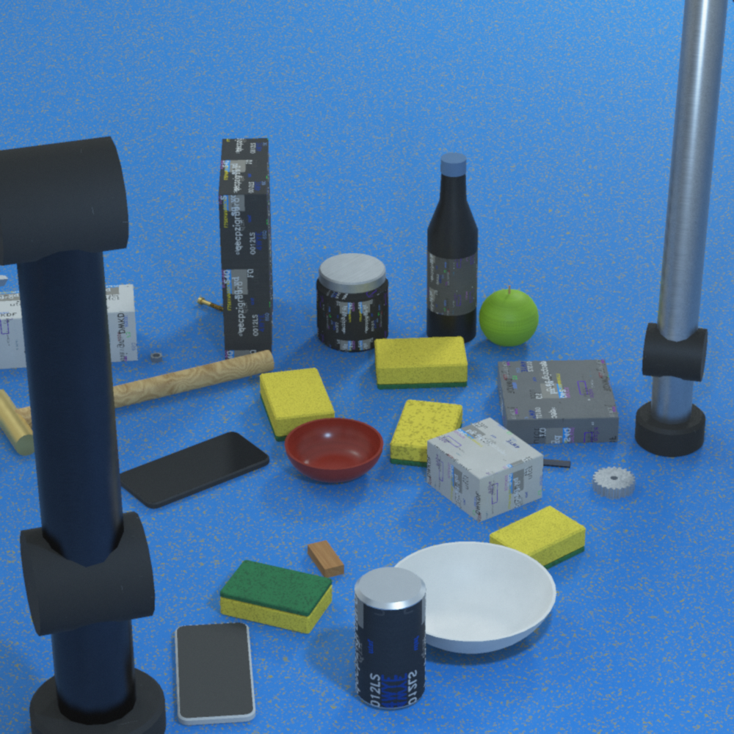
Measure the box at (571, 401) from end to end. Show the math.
True size ≈ 12.9 cm
Edges: (499, 403), (615, 400)
Apparent size = √((615 - 499)² + (403 - 400)²) = 116 px
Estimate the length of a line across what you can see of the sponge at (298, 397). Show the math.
True size ≈ 7.3 cm
Edges: (265, 410), (324, 388)
Apparent size = √((324 - 265)² + (410 - 388)²) = 63 px
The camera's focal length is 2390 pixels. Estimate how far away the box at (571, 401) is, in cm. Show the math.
Depth = focal length · true size / apparent size = 2390 · 12.9 / 116 = 265.8 cm
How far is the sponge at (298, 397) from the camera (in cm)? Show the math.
Depth = focal length · true size / apparent size = 2390 · 7.3 / 63 = 276.9 cm
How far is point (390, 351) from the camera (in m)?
2.766
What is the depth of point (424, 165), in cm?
327.9
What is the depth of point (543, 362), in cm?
273.9
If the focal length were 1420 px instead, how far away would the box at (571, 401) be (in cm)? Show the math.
Depth = focal length · true size / apparent size = 1420 · 12.9 / 116 = 157.9 cm
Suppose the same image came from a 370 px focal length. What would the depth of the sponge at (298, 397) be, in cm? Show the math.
Depth = focal length · true size / apparent size = 370 · 7.3 / 63 = 42.9 cm
